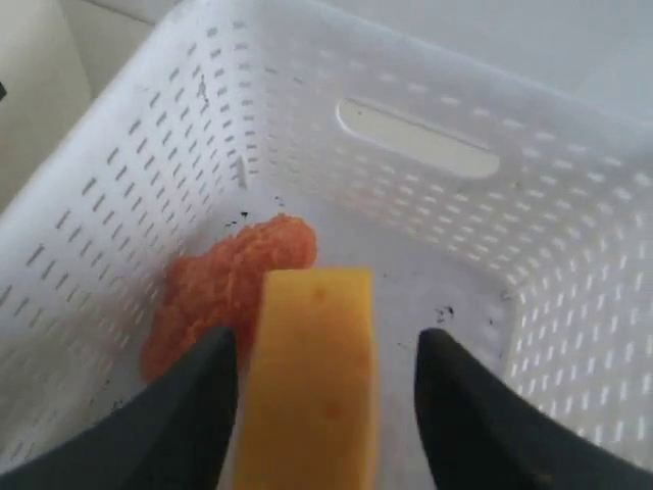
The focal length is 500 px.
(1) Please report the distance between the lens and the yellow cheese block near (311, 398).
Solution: 11 centimetres
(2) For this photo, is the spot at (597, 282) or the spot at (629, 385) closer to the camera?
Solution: the spot at (629, 385)
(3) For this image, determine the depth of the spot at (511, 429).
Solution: 8 centimetres
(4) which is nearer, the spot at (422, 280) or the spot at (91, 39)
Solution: the spot at (422, 280)
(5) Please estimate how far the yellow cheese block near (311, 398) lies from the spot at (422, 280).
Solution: 10 centimetres
